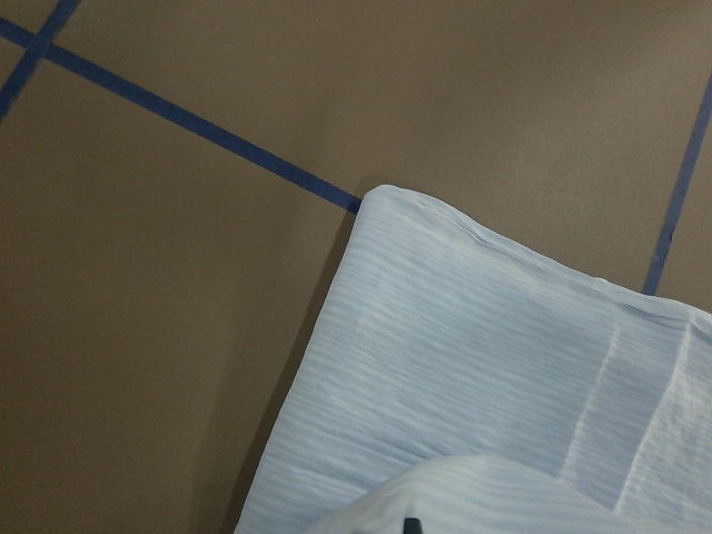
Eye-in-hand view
Depth reading at the point at (570, 59)?
34.6 cm from the camera.
Depth reading at the point at (434, 259)?
30.7 cm from the camera.
Depth reading at the point at (152, 276)?
27.9 cm from the camera.
Depth reading at the point at (614, 427)?
31.2 cm from the camera.
Depth reading at the point at (427, 435)?
29.4 cm from the camera.
Depth reading at the point at (616, 439)?
31.1 cm from the camera.
